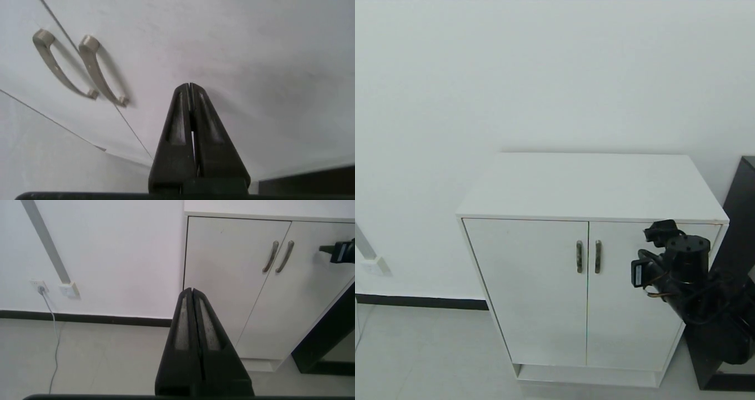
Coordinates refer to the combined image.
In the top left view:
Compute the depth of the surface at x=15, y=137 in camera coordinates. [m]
0.882 m.

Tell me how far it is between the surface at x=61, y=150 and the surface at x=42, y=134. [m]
0.150 m.

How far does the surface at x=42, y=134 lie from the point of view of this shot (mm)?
882 mm.

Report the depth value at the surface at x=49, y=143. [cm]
85.7 cm.

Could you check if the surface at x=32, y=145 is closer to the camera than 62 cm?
No.

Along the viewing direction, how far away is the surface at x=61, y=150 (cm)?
83.3 cm.

